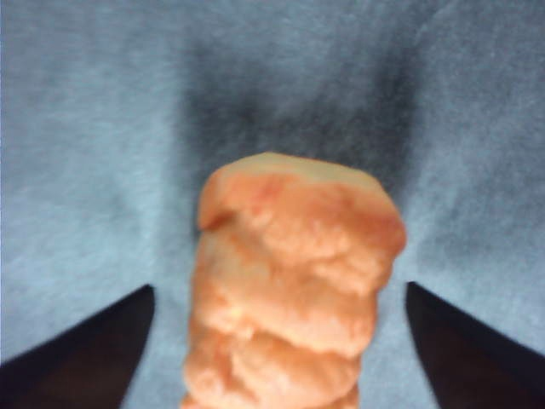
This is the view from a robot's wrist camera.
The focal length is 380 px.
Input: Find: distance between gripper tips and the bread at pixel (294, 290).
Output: Approx. 3.5 cm
